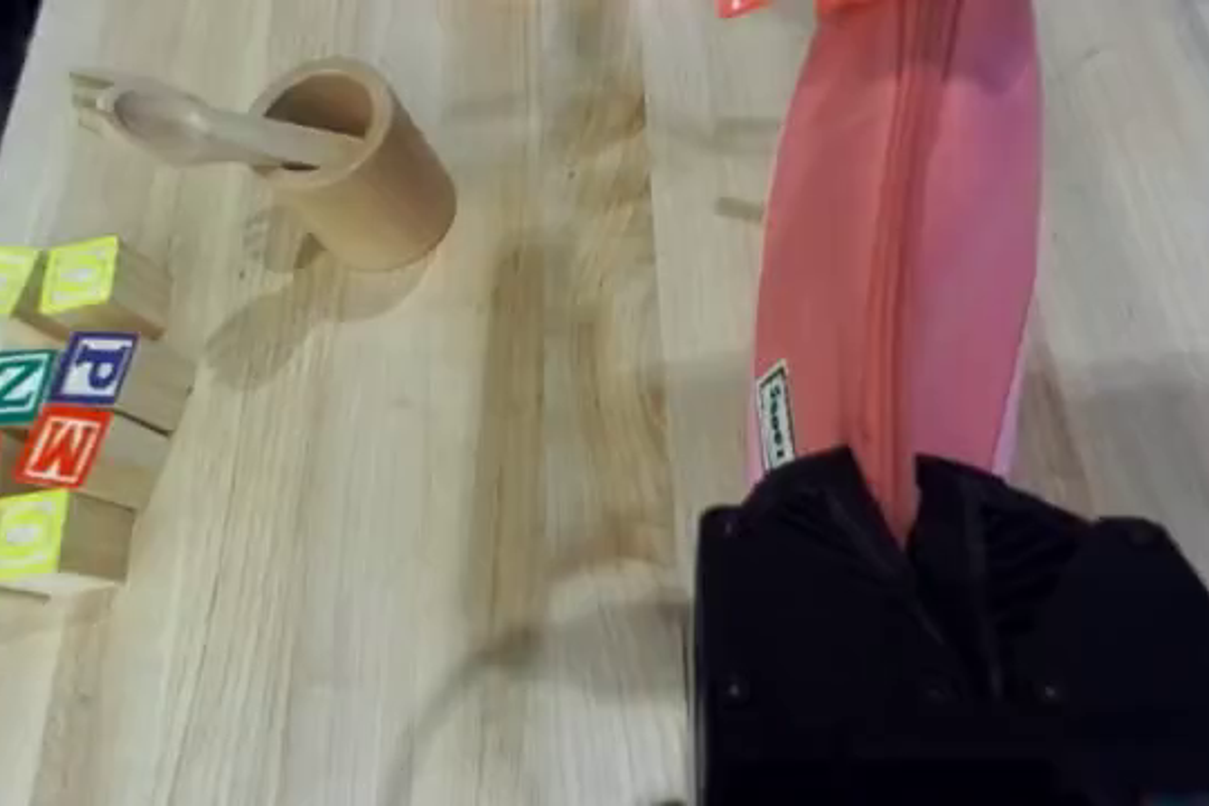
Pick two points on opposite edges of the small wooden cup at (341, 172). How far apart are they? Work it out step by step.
Physical size ≈ 5.3 cm
Opposite edges: (290, 207), (413, 125)
Size in pixels = √((413 - 290)² + (207 - 125)²) = 148 px
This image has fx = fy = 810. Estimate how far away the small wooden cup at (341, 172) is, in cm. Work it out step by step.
Distance from the camera = focal length · physical size / size in pixels = 810 · 5.3 / 148 = 29.0 cm
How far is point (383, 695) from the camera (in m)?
0.274
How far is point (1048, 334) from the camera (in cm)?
28.7
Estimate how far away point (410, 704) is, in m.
0.272
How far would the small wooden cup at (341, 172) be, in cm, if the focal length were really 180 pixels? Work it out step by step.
Distance from the camera = focal length · physical size / size in pixels = 180 · 5.3 / 148 = 6.4 cm
